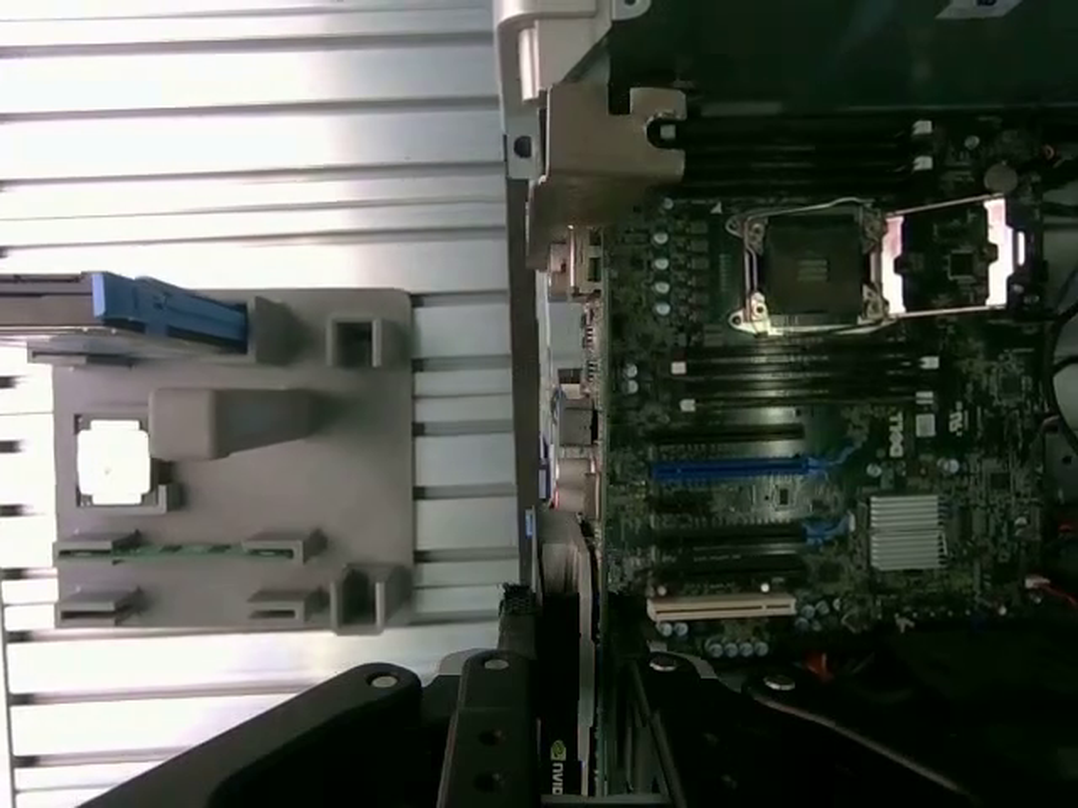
Measure the straight-line distance from the processor socket seen at (811, 271) to the slim green RAM stick seen at (184, 551). Measure in mm. Say it as you would aloud.
Four hundred six millimetres

Measure the straight-line distance from the square processor chip seen at (117, 465) to the gray holder seen at (234, 354). Measure in mm. Say it as you would aloud.
One hundred four millimetres

More than 30 millimetres wide: is that true of the square processor chip seen at (117, 465)? Yes or no?
Yes

How far is the square processor chip seen at (117, 465) from where the picture was taken in mm? Say it as you would aloud.
Three hundred eighty-six millimetres

Estimate depth: the slim green RAM stick seen at (184, 551). Measure in mm. Say it as you would aloud.
Three hundred eighty-nine millimetres

